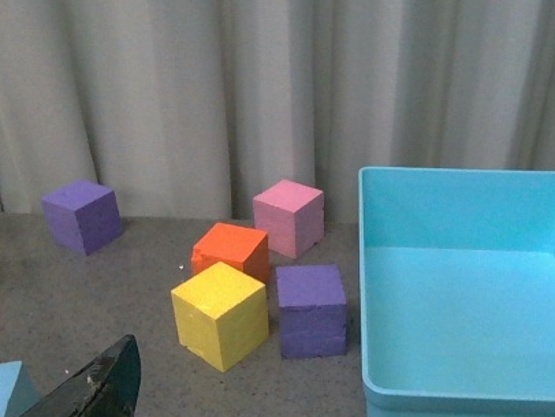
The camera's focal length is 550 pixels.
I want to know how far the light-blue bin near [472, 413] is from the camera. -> Roughly 0.32 m.
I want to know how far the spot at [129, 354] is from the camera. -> Roughly 0.10 m.
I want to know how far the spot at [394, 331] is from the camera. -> Roughly 0.51 m.
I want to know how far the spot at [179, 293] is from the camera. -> Roughly 0.47 m.
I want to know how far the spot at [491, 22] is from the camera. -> Roughly 0.61 m.
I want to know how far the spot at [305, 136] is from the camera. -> Roughly 0.67 m.
